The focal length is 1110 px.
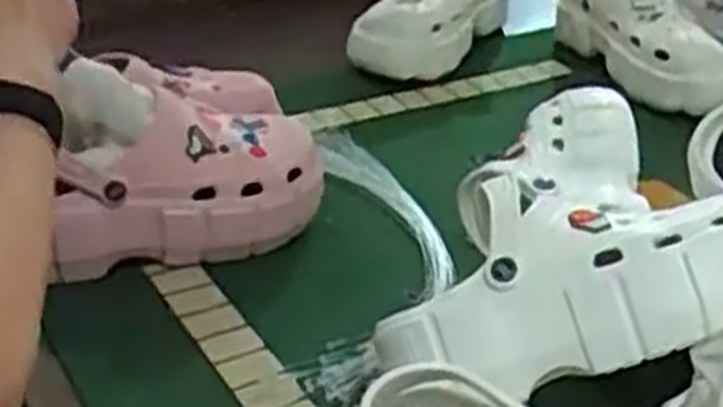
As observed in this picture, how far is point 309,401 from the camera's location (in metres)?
0.709

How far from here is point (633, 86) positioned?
107.8 centimetres

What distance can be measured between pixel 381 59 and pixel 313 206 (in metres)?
0.304

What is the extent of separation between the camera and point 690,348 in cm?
61.0

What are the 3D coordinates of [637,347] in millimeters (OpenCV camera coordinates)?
(153, 80, 608)

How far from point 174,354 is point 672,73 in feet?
1.851

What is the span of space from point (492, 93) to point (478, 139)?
2.91 inches

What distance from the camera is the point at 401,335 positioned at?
0.642 meters

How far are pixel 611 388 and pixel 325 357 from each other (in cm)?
20.1

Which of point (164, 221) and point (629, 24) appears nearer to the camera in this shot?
point (164, 221)

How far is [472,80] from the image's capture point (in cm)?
115.9

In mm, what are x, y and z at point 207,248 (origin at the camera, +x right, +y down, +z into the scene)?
(-113, 33, 841)

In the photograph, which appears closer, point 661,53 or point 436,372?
point 436,372

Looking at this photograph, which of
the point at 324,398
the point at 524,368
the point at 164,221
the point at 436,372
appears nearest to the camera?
the point at 436,372

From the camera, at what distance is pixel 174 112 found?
0.829m

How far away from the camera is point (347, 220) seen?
0.913m

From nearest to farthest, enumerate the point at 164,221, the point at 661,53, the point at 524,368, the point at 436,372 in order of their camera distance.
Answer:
1. the point at 436,372
2. the point at 524,368
3. the point at 164,221
4. the point at 661,53

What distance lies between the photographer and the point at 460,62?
1.179 metres

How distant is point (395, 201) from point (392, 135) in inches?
5.98

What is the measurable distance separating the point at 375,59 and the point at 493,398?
0.629 m

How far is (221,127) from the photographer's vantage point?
0.845 meters

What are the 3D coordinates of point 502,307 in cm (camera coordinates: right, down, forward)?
(8.2, 6.0, 63.5)
